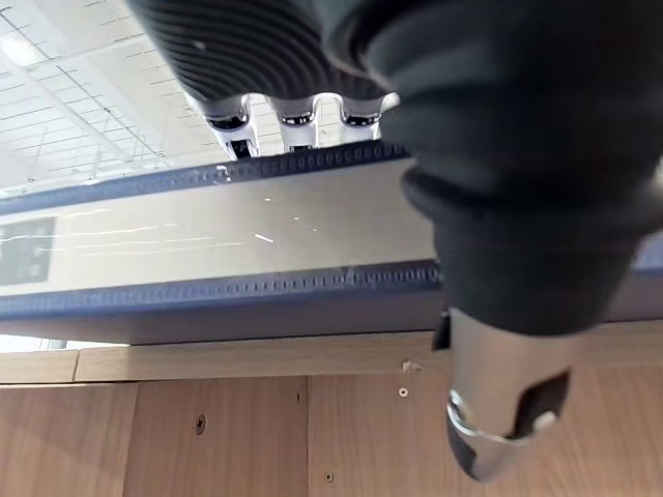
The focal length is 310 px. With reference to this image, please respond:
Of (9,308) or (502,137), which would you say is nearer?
(502,137)

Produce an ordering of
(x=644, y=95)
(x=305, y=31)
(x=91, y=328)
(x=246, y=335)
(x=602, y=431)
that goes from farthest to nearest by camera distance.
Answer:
(x=602, y=431)
(x=246, y=335)
(x=91, y=328)
(x=305, y=31)
(x=644, y=95)

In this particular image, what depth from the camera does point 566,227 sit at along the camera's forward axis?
0.155 feet

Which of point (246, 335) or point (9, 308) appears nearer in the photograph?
point (9, 308)

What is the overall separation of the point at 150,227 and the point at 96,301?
0.021 metres

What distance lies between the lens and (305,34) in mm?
67

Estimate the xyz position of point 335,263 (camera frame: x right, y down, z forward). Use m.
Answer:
(-0.001, 0.001, 0.076)

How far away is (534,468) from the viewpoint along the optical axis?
0.325m

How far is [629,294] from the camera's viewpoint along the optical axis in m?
0.080

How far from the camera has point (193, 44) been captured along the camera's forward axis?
0.071 metres

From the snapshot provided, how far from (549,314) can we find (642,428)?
401 mm

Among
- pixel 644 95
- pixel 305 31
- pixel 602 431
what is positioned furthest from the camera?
pixel 602 431

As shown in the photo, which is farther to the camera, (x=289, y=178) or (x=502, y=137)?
(x=289, y=178)

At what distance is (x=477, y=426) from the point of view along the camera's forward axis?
6.7 cm

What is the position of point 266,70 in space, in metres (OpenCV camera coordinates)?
(-0.018, -0.045, 0.076)

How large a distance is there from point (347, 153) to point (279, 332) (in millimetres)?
73

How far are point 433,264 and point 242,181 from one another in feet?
0.173

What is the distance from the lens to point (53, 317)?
0.077 metres

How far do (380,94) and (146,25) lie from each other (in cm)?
6.0

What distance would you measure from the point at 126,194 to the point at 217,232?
25 millimetres

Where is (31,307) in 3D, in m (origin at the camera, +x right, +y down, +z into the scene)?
(-0.076, 0.012, 0.077)

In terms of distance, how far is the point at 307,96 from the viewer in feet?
0.284

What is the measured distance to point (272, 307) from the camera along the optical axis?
0.080m
